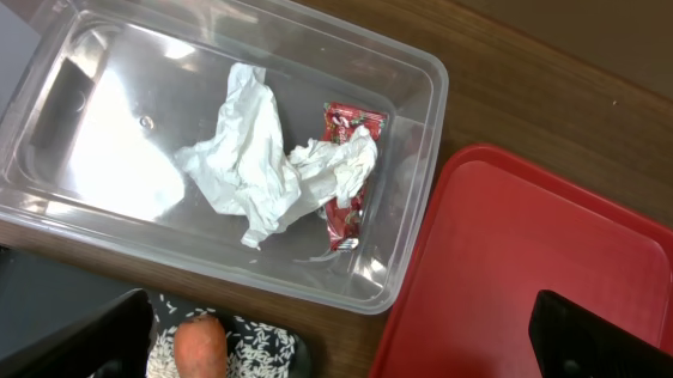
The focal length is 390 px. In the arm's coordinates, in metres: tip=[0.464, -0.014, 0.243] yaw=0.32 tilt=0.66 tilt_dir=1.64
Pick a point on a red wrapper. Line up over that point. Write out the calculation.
Red wrapper: at (346, 117)
Going straight down, the gripper lands at: (289, 262)
Error right in the picture ≈ 0.045 m
Error up in the picture ≈ 0.126 m
Picture right, in the arm's axes = (cos(yaw), sin(yaw)) = (cos(0.32), sin(0.32)) = (0.949, 0.315)
Picture up, in the arm's axes = (-sin(yaw), cos(yaw)) = (-0.315, 0.949)
Move = error right × picture right + error up × picture up = 0.045 × (0.949, 0.315) + 0.126 × (-0.315, 0.949) = (0.003, 0.134) m
Target = tip + move = (0.464, -0.014) + (0.003, 0.134) = (0.467, 0.120) m
Distance to move = √(0.003² + 0.134²) = 0.134 m
Lined up before moving (within 0.02 m)? 0.134 ≥ 0.02, so no
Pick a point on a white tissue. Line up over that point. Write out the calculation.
White tissue: at (264, 186)
Going straight down, the gripper lands at: (289, 262)
Error right in the picture ≈ -0.024 m
Error up in the picture ≈ 0.059 m
Picture right, in the arm's axes = (cos(yaw), sin(yaw)) = (cos(0.32), sin(0.32)) = (0.949, 0.315)
Picture up, in the arm's axes = (-sin(yaw), cos(yaw)) = (-0.315, 0.949)
Move = error right × picture right + error up × picture up = -0.024 × (0.949, 0.315) + 0.059 × (-0.315, 0.949) = (-0.041, 0.048) m
Target = tip + move = (0.464, -0.014) + (-0.041, 0.048) = (0.423, 0.034) m
Distance to move = √((-0.041)² + 0.048²) = 0.063 m
Lined up before moving (within 0.02 m)? 0.063 ≥ 0.02, so no
